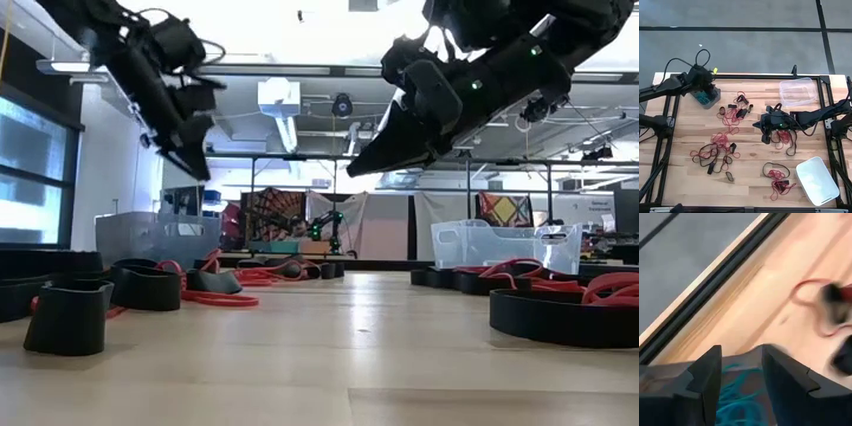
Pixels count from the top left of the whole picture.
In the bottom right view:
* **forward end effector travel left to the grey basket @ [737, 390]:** 93 millimeters
